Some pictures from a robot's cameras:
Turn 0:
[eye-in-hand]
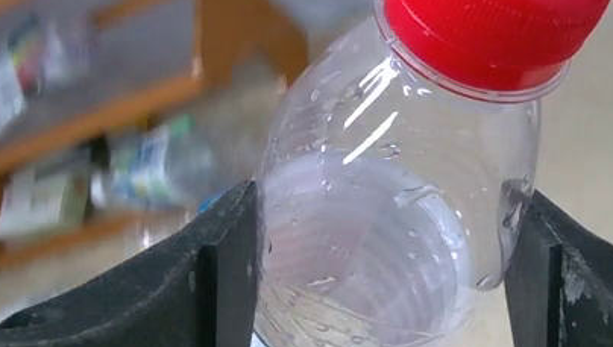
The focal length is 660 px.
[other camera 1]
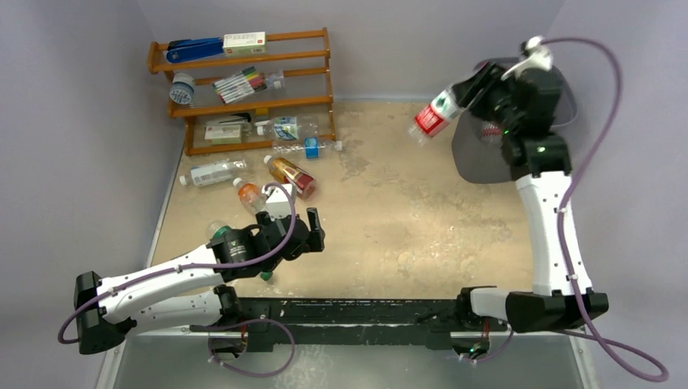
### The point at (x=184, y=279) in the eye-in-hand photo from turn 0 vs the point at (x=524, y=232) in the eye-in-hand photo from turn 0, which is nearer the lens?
the point at (x=184, y=279) in the eye-in-hand photo from turn 0

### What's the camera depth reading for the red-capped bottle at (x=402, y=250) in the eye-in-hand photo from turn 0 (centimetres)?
approximately 13.0 cm

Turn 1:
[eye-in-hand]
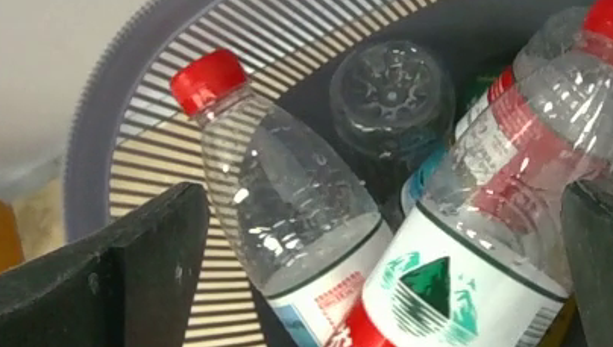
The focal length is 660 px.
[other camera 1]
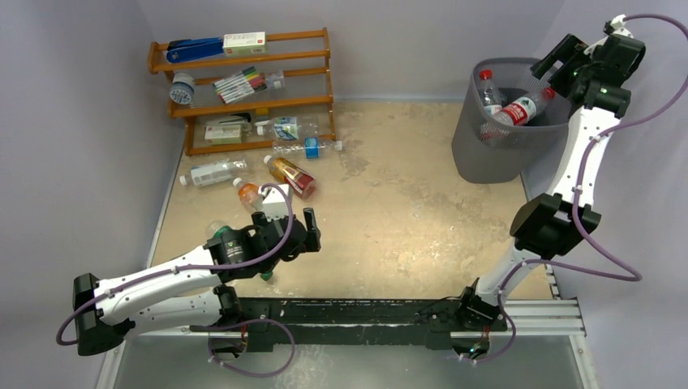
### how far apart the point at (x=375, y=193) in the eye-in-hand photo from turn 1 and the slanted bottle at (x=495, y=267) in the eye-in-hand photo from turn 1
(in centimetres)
approximately 11.8 cm

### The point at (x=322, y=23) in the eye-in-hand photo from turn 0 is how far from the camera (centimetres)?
approximately 73.4 cm

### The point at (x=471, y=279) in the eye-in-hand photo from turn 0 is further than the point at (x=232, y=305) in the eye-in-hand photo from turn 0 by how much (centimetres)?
approximately 2.2 cm

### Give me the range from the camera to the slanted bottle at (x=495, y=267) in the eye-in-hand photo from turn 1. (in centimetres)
approximately 20.7 cm

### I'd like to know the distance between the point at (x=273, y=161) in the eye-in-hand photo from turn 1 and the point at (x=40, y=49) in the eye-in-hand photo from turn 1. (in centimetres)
approximately 33.7 cm

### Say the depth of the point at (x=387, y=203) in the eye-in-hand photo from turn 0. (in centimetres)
approximately 12.5 cm

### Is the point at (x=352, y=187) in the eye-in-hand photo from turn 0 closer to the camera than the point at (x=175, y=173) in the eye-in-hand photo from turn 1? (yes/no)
yes

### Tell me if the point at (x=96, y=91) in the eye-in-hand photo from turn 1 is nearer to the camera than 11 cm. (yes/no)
no

